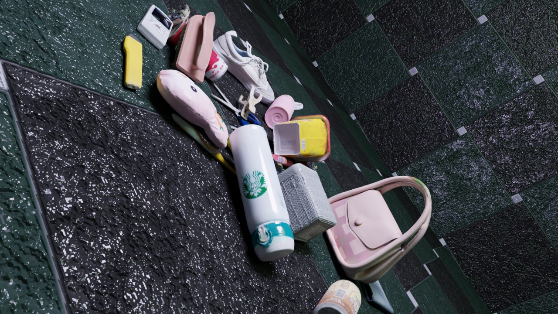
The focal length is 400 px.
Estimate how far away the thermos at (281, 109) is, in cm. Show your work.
Opposite edges: (266, 124), (293, 98)
Actual size parallel to the image plane ≈ 10.4 cm
Apparent size = √((293 - 266)² + (124 - 98)²) = 37 px
Distance from the camera = focal length · actual size / apparent size = 400 · 10.4 / 37 = 112.4 cm
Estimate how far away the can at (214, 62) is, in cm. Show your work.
Opposite edges: (173, 36), (219, 79)
Actual size parallel to the image plane ≈ 13.5 cm
Apparent size = √((219 - 173)² + (79 - 36)²) = 63 px
Distance from the camera = focal length · actual size / apparent size = 400 · 13.5 / 63 = 85.7 cm
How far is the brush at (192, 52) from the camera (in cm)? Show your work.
Opposite edges: (212, 12), (191, 79)
Actual size parallel to the image plane ≈ 13.8 cm
Apparent size = √((212 - 191)² + (79 - 12)²) = 70 px
Distance from the camera = focal length · actual size / apparent size = 400 · 13.8 / 70 = 78.9 cm
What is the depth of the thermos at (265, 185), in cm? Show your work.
Opposite edges: (245, 124), (278, 259)
Actual size parallel to the image plane ≈ 21.9 cm
Apparent size = √((278 - 245)² + (259 - 124)²) = 139 px
Distance from the camera = focal length · actual size / apparent size = 400 · 21.9 / 139 = 63.0 cm
